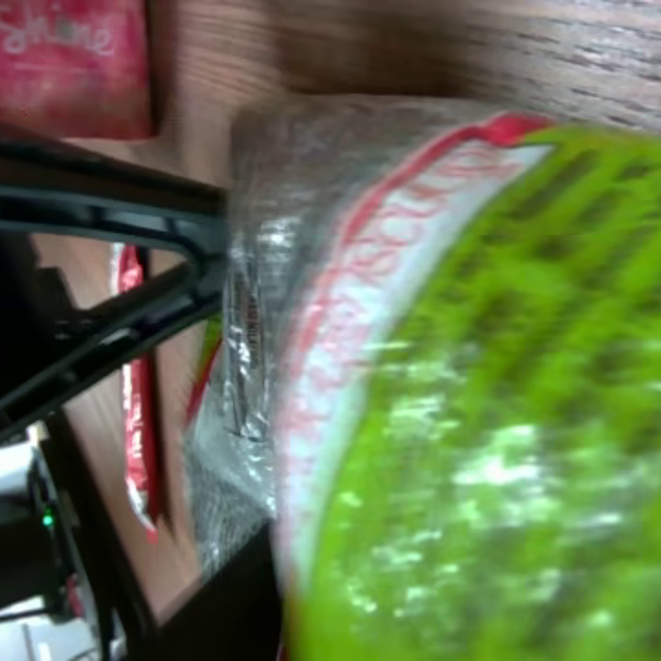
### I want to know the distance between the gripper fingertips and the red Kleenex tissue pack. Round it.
roughly 18 centimeters

